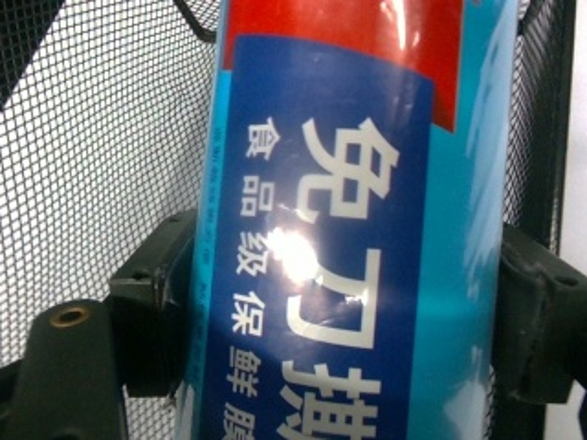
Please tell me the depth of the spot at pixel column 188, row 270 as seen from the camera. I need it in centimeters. 7.8 cm.
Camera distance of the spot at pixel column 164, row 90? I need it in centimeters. 23.2 cm.
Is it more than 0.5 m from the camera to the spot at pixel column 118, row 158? No.
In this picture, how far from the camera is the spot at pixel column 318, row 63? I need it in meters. 0.057 m.
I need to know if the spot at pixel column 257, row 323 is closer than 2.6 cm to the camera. No.
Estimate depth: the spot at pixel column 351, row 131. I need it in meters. 0.058 m.
